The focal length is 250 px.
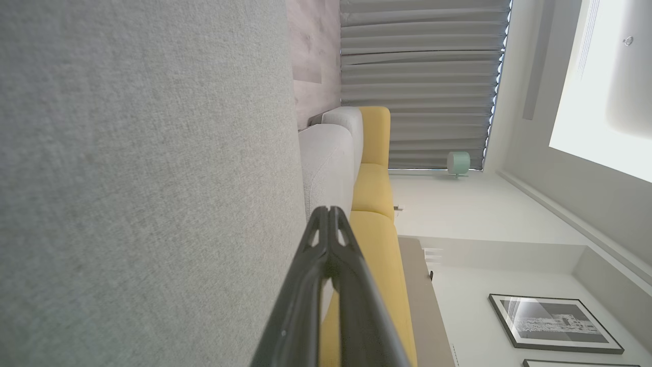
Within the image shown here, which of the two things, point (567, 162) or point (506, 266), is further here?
point (567, 162)

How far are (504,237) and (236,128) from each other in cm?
229.7

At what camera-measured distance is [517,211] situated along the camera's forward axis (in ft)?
7.662

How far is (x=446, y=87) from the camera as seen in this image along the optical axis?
3.198 meters

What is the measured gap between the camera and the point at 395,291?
1.070 metres

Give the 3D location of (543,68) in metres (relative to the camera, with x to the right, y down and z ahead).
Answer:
(2.427, -1.399, 2.653)

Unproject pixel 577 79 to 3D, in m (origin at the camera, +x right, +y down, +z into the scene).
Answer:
(2.407, -1.099, 2.246)

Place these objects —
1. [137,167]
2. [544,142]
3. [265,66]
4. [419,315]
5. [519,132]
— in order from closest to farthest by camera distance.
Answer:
[137,167]
[265,66]
[419,315]
[544,142]
[519,132]

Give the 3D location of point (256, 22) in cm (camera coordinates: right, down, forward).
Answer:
(-6.7, -16.5, 23.6)

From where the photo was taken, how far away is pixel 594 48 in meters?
2.103

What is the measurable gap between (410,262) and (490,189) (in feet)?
6.083

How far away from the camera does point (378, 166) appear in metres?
2.746

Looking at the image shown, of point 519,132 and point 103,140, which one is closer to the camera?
point 103,140

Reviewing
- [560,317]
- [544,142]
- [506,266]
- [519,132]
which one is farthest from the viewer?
[519,132]

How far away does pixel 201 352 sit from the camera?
16.3 centimetres

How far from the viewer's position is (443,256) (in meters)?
2.011

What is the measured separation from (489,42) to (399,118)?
1.354 metres

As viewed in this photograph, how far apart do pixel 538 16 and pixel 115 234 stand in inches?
164.36

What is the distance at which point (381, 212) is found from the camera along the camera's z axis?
5.870 feet

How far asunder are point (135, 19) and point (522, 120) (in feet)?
12.943

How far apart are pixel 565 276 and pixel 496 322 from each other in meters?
0.902

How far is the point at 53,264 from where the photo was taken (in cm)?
8.6

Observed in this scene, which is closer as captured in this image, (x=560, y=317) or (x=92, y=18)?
(x=92, y=18)
